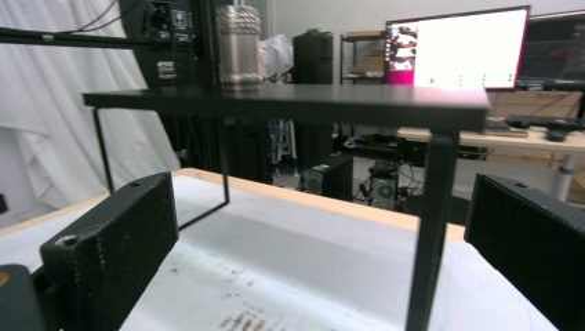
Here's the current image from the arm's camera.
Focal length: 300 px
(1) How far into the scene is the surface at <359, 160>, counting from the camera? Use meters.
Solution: 3.10 m
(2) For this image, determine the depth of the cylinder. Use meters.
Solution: 0.29 m
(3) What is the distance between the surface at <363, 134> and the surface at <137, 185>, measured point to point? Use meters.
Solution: 3.47 m
